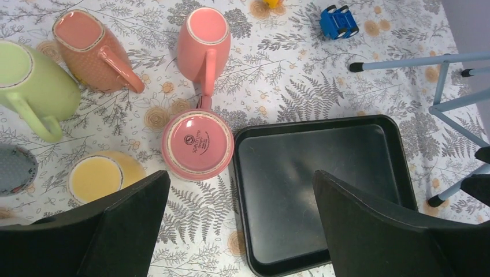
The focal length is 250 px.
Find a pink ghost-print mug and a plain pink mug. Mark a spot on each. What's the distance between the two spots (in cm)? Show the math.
Pink ghost-print mug: at (94, 55), depth ≈ 29.6 cm
Plain pink mug: at (204, 38), depth ≈ 32.7 cm
Gap across the image ≈ 13.2 cm
Depth gap = 32.7 − 29.6 = 3.1 cm
Total distance = √(gap across the image² + depth gap²) = √(13.2² + 3.1²) = 13.6 cm
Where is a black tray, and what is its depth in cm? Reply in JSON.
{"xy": [349, 146], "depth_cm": 48.0}
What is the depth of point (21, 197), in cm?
33.1
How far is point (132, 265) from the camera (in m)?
0.099
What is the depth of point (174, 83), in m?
0.411
